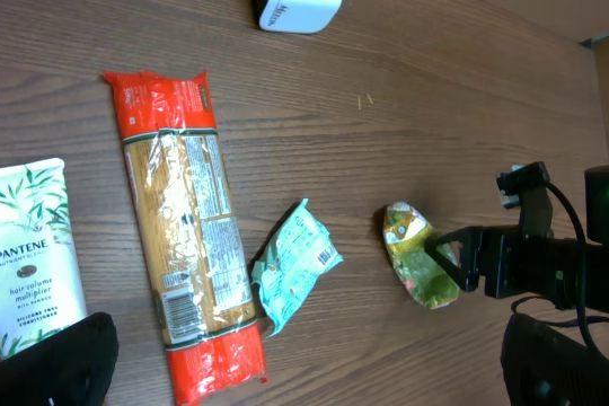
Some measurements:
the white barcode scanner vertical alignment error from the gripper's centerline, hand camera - Up: 0.08 m
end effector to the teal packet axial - 0.24 m
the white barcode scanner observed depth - 0.40 m
